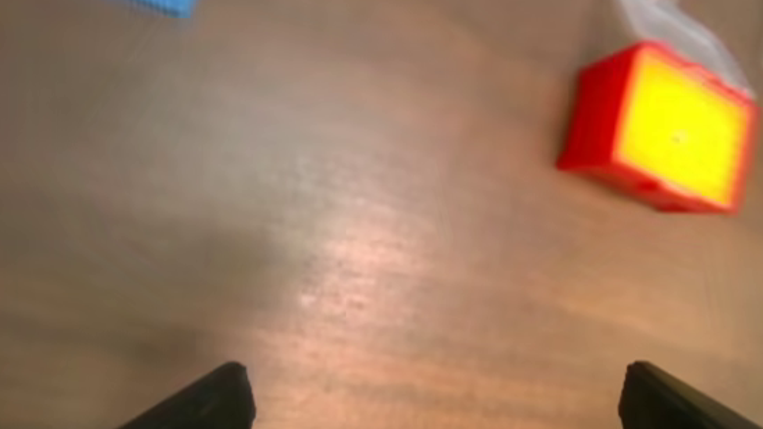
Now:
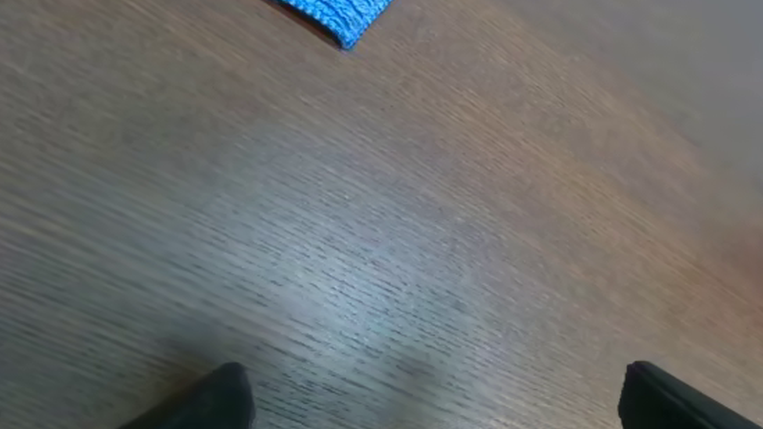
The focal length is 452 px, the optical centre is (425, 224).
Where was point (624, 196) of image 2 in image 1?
[413, 83]
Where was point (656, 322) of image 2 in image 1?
[441, 166]
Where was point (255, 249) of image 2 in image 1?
[159, 166]
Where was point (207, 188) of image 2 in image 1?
[120, 136]
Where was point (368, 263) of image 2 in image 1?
[232, 162]
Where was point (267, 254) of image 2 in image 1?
[168, 168]
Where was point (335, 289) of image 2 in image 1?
[214, 181]
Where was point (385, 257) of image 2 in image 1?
[242, 157]
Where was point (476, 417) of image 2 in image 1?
[316, 238]
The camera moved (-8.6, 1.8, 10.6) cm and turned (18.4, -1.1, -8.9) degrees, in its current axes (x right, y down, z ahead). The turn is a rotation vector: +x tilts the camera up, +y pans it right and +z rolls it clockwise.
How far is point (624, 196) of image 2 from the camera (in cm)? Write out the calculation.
Same point in image 1: (413, 83)
Lens distortion: small
Without the rotation = (413, 83) rotated by (-18.4, 1.1, 8.9) degrees = (432, 232)
Disparity in x = 432 − 624 = -192 px
Pixels from centre = 432 − 425 = 7 px
Depth = (focal length × move right − pixels from centre × move ahead) / disparity = (452 × (-8.6) − 7 × 10.6) / (-192) = (-3887.2 − 74.2) / (-192) = -3961.4 / (-192) = 20.6 cm
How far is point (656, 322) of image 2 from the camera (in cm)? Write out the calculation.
Same point in image 1: (441, 166)
Lens distortion: small
Without the rotation = (441, 166) rotated by (-18.4, 1.1, 8.9) degrees = (447, 316)
Disparity in x = 447 − 656 = -209 px
Pixels from centre = 447 − 425 = 22 px
Depth = (focal length × move right − pixels from centre × move ahead) / disparity = (452 × (-8.6) − 22 × 10.6) / (-209) = (-3887.2 − 233.2) / (-209) = -4120.4 / (-209) = 19.7 cm
